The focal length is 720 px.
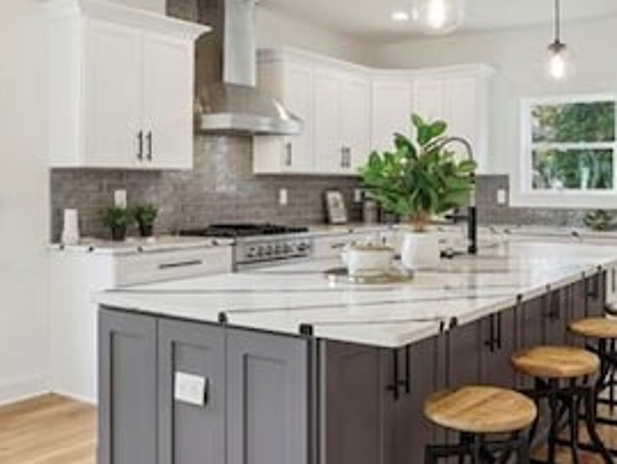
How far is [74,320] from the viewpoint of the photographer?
14.8ft

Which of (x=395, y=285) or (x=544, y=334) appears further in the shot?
(x=544, y=334)

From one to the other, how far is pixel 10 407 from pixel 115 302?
2382mm

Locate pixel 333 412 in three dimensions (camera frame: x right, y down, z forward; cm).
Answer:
(8, 48, 200)

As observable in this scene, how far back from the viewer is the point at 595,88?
5.85 m

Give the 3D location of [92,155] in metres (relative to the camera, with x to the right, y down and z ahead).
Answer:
(-1.23, -0.46, 4.43)

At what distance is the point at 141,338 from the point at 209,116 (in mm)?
3148

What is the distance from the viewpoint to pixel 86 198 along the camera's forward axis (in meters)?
4.79

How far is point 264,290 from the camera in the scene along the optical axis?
98.6 inches

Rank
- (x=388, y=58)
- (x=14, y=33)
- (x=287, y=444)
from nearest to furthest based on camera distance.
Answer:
1. (x=287, y=444)
2. (x=14, y=33)
3. (x=388, y=58)

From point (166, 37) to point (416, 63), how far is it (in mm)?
3013

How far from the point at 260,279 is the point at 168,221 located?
2.62 metres

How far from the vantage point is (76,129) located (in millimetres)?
4410

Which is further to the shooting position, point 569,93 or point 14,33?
point 569,93

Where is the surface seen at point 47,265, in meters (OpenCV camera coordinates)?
(-1.52, 0.18, 4.61)

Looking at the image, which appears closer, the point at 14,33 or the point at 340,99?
the point at 14,33

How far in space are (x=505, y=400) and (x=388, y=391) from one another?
364mm

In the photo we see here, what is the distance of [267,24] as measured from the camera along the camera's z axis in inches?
237

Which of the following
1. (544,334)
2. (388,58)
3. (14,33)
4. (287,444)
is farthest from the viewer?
(388,58)

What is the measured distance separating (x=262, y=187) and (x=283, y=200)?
0.28 m

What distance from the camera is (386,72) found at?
260 inches

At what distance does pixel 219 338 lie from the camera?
7.07 ft

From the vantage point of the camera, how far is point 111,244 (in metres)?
4.43
